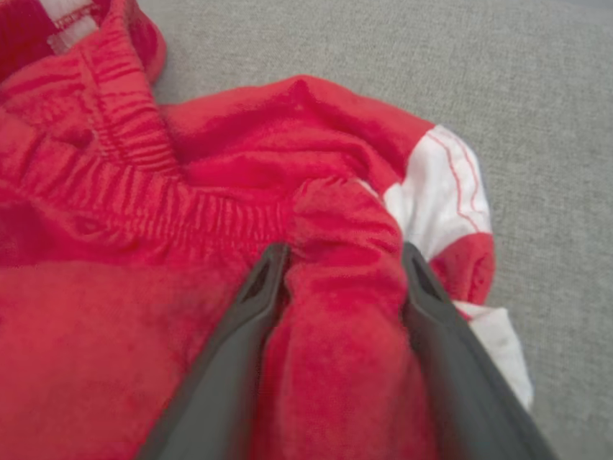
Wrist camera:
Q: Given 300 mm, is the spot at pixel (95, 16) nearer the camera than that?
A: Yep
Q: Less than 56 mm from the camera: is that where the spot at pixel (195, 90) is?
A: Nope
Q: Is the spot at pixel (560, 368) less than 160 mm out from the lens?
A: Yep
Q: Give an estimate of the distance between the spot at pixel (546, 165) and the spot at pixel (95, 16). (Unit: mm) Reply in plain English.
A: The actual distance between the spot at pixel (546, 165) and the spot at pixel (95, 16) is close to 178 mm.
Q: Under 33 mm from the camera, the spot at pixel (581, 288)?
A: Nope
